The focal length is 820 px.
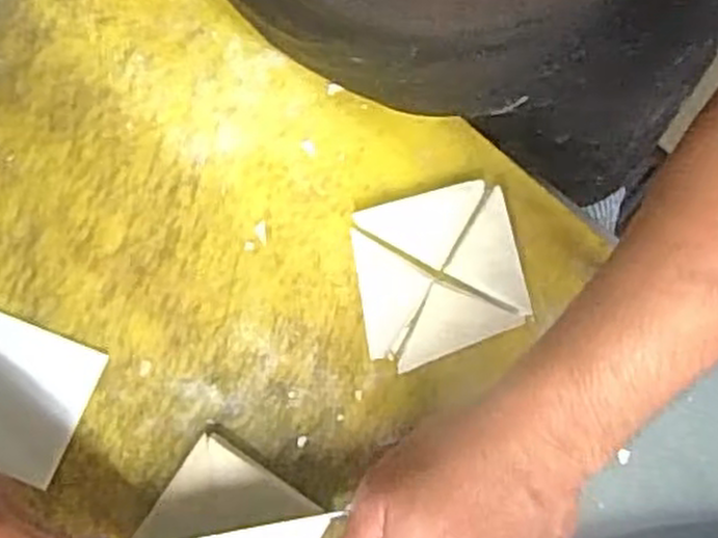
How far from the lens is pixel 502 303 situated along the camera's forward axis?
1.434 feet

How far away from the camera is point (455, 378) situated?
0.44 meters

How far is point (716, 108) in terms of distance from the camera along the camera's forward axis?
33.1cm

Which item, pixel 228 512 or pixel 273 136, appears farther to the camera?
pixel 273 136

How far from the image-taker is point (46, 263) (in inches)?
18.24

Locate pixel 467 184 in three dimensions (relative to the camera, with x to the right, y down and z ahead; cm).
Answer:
(6.1, -4.7, 45.4)

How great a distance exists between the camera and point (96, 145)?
1.567ft

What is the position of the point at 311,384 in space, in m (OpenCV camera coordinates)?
(-0.025, 0.062, 0.440)

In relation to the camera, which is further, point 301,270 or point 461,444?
point 301,270

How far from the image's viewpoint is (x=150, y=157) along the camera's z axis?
474 millimetres

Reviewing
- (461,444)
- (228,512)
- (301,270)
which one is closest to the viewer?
(461,444)

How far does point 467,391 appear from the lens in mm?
438

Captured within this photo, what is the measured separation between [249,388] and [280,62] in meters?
0.19

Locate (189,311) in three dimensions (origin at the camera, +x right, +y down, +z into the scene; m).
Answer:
(-0.092, 0.023, 0.453)

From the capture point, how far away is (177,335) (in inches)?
17.73

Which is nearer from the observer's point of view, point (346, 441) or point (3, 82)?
point (346, 441)

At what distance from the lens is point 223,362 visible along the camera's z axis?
0.44 metres

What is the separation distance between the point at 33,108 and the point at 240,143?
123 mm

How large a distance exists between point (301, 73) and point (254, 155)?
0.187 ft

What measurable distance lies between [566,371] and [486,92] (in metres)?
0.18

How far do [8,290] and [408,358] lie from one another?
224 mm

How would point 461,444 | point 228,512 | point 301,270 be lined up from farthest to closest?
1. point 301,270
2. point 228,512
3. point 461,444

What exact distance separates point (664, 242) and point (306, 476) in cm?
21.8
